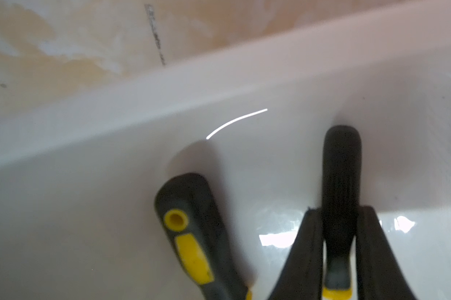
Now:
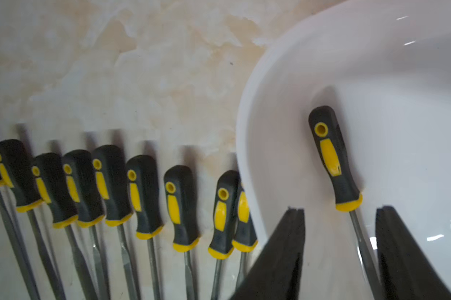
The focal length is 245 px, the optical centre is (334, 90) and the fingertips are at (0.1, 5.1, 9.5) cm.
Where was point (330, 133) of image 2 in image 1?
[193, 224]
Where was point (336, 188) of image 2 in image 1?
[208, 298]
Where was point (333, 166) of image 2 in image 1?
[201, 272]
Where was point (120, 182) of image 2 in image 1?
out of view
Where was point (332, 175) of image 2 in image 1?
[201, 283]
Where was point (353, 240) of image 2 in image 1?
out of view
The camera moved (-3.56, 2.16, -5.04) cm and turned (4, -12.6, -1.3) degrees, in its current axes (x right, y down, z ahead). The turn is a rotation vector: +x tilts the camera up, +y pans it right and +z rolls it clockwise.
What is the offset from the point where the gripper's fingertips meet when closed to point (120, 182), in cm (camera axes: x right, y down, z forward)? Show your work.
Same point in image 1: out of view, so can't triangulate
Estimated depth ≈ 19.9 cm
Right of the camera ≈ -17.4 cm
Down from the camera ≈ 7.0 cm
Offset = (right, down, depth) − fingertips = (-17.4, 7.0, 19.9) − (0.1, 5.1, 9.5) = (-17.5, 1.9, 10.4) cm
Would closing now pinch that exact spot? no
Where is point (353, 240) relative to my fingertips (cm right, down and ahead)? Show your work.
Same point in image 1: out of view, so can't triangulate
Estimated depth ≈ 16.3 cm
Right of the camera ≈ 1.3 cm
Down from the camera ≈ 9.3 cm
Offset = (right, down, depth) − fingertips = (1.3, 9.3, 16.3) − (0.1, 5.1, 9.5) = (1.2, 4.2, 6.8) cm
Would closing now pinch that exact spot? no
